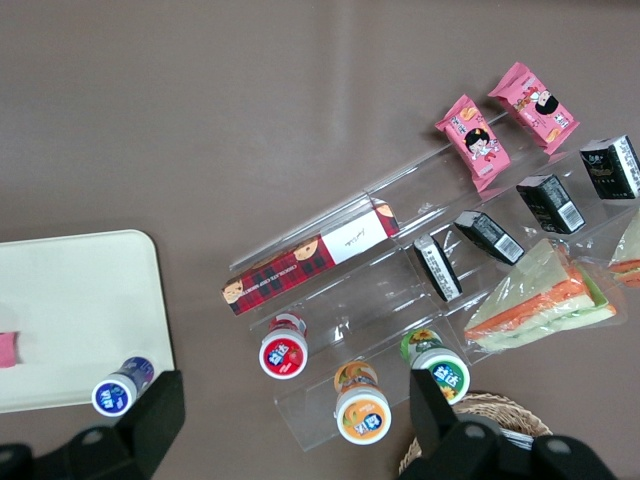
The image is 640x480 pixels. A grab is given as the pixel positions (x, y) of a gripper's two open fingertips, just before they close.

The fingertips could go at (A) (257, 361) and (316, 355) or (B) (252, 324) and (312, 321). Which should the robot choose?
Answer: A

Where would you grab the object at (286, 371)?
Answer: [[254, 341], [316, 352]]

